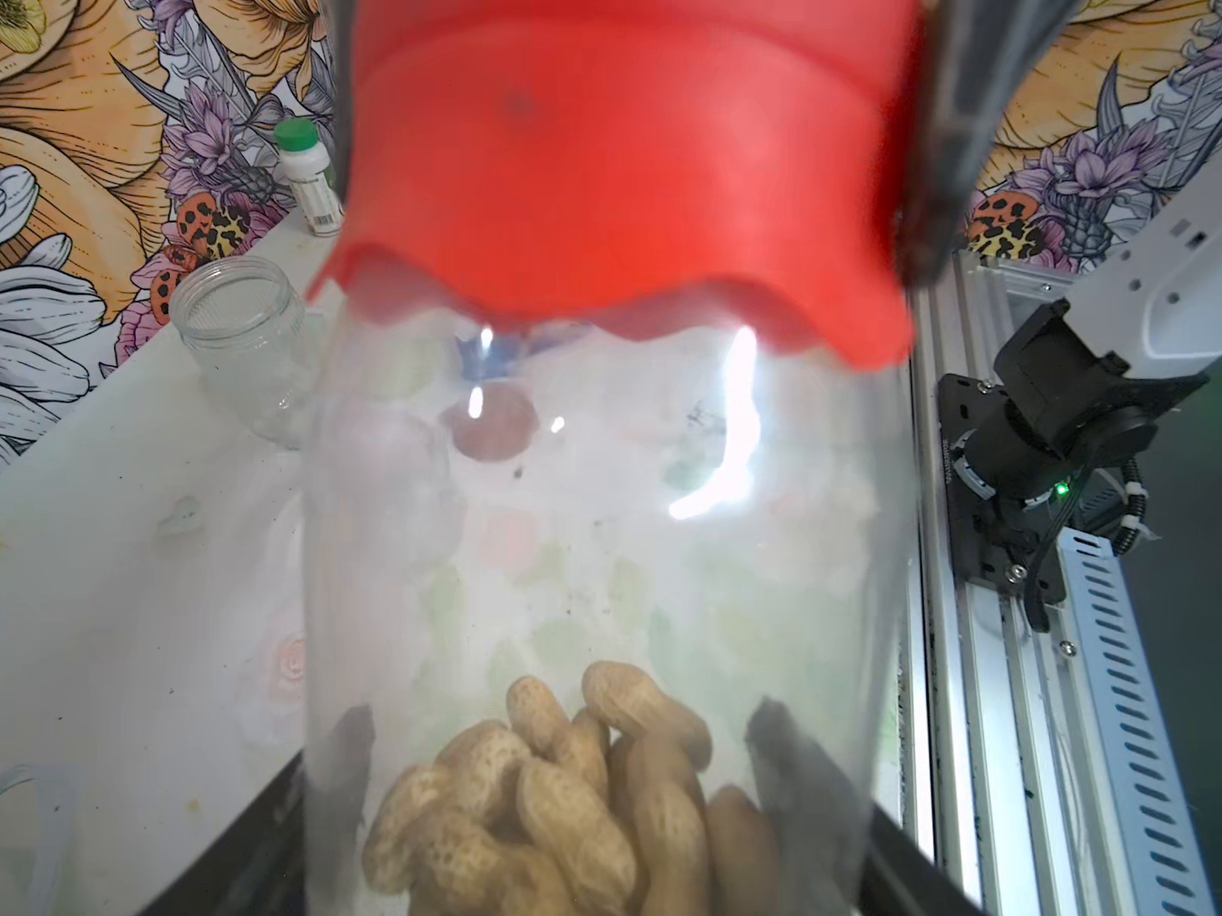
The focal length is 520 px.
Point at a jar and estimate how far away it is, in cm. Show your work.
Location: (246, 329)
Edge pixels: (207, 384), (307, 318)
Apparent size = sqrt((307 - 207)**2 + (384 - 318)**2) = 120 px
Physical size ~ 8.2 cm
Distance from the camera = focal length * physical size / apparent size = 520 * 8.2 / 120 = 35.5 cm
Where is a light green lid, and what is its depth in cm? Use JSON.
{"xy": [297, 136], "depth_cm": 54.8}
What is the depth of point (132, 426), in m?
0.462
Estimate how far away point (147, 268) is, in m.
0.514
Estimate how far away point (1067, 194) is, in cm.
52.8
